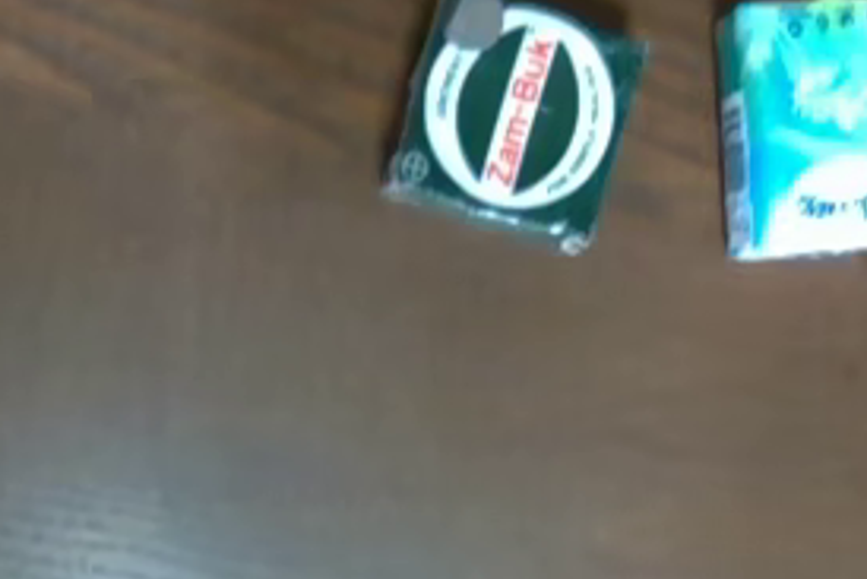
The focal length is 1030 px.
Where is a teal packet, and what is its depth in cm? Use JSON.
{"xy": [814, 52], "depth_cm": 30.0}
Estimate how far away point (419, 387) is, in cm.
32.8
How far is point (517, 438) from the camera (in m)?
0.334
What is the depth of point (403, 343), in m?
0.325
